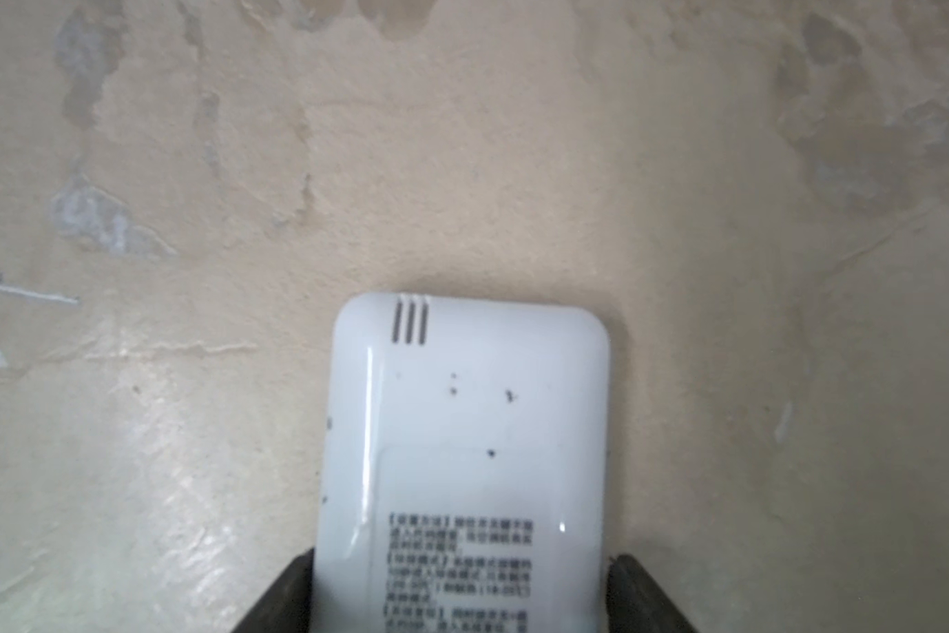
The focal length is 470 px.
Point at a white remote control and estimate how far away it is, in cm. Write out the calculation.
Position in the image: (463, 454)
Endpoints: (319, 516), (603, 534)
Apparent size = √((603 - 319)² + (534 - 516)²) = 285 px
Real size ≈ 5.2 cm
Depth = focal length · real size / apparent size = 470 · 5.2 / 285 = 8.6 cm
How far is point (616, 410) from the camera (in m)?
0.105
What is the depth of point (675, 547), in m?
0.103
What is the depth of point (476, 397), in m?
0.087
